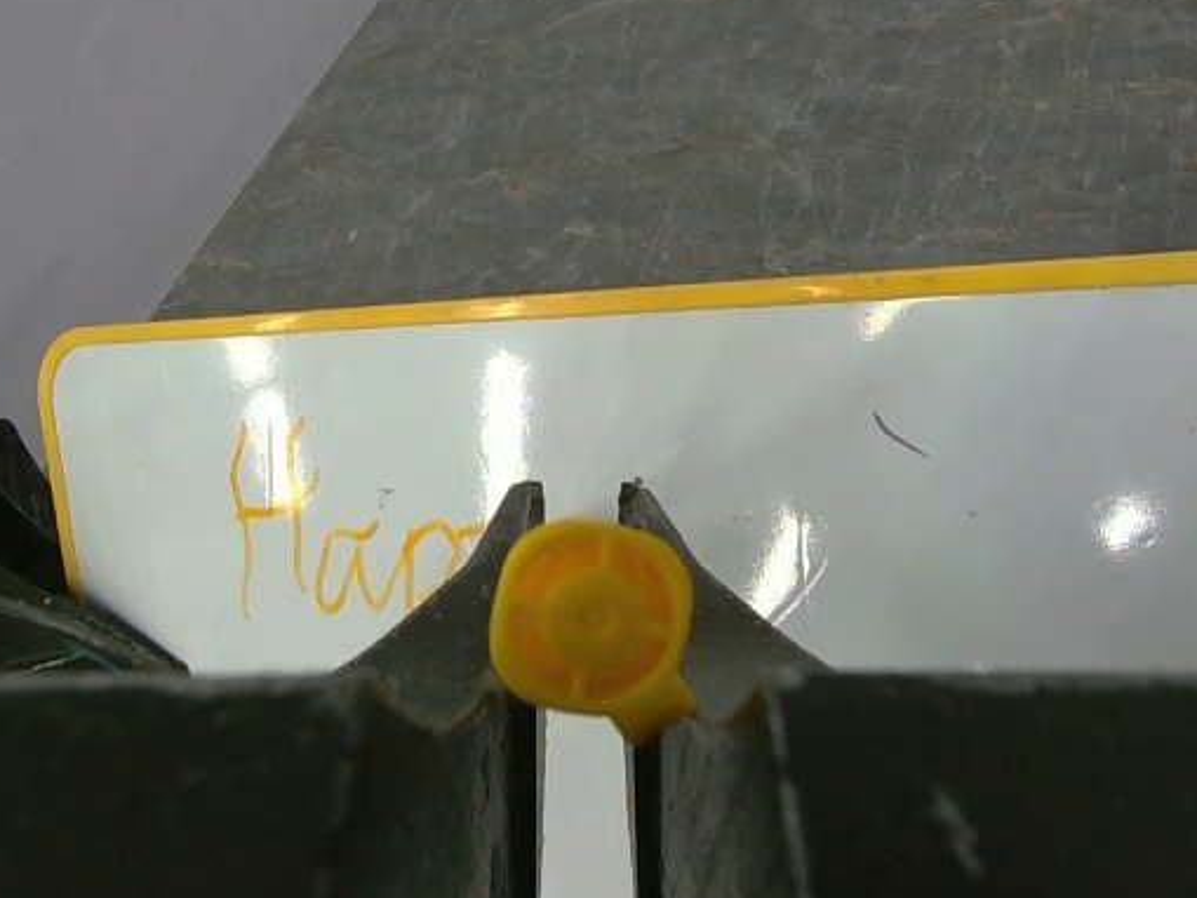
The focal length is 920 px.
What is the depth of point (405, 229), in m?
0.56
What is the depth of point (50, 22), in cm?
61.4
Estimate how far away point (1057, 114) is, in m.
0.39
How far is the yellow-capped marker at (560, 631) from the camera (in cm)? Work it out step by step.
Actual size ≈ 1.7 cm
Opposite edges: (490, 631), (687, 631)
Size in the image = 687 − 490 = 197 px
Depth = focal length × actual size ÷ size in the image = 920 × 1.7 ÷ 197 = 7.9 cm
